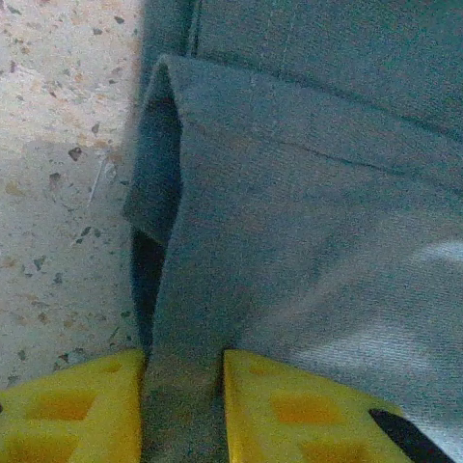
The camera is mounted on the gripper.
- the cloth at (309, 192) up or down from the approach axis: up
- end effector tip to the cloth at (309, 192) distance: 52 millimetres
